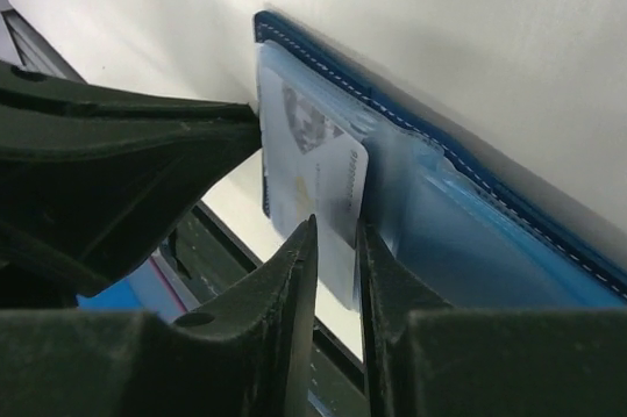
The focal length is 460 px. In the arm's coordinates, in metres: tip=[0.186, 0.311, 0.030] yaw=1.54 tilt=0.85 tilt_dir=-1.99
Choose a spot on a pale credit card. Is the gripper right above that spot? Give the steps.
Pale credit card: pixel (314, 162)
Spot straight below the gripper: (343, 225)
Offset right in the image ≈ -0.015 m
Offset up in the image ≈ 0.019 m
Image right, in the arm's axes = (cos(yaw), sin(yaw)) = (cos(1.54), sin(1.54)) = (0.031, 1.000)
Image up, in the arm's axes = (-sin(yaw), cos(yaw)) = (-1.000, 0.031)
Move = offset right × image right + offset up × image up = -0.015 × (0.031, 1.000) + 0.019 × (-1.000, 0.031) = (-0.019, -0.014) m
Target = tip + move = (0.186, 0.311) + (-0.019, -0.014) = (0.167, 0.297) m
Distance to move = √((-0.019)² + (-0.014)²) = 0.024 m
Lined up (within 0.02 m)? 0.024 ≥ 0.02, so no
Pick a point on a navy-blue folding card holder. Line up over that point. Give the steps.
Navy-blue folding card holder: pixel (475, 239)
Spot straight below the gripper: (343, 225)
Offset right in the image ≈ 0.044 m
Offset up in the image ≈ 0.019 m, after correcting for the viewing angle (in raw pixels, the point is below the landing spot)
Image right, in the arm's axes = (cos(yaw), sin(yaw)) = (cos(1.54), sin(1.54)) = (0.031, 1.000)
Image up, in the arm's axes = (-sin(yaw), cos(yaw)) = (-1.000, 0.031)
Move = offset right × image right + offset up × image up = 0.044 × (0.031, 1.000) + 0.019 × (-1.000, 0.031) = (-0.018, 0.045) m
Target = tip + move = (0.186, 0.311) + (-0.018, 0.045) = (0.168, 0.356) m
Distance to move = √((-0.018)² + 0.045²) = 0.048 m
Lined up to begin with (within 0.02 m)? 0.048 ≥ 0.02, so no
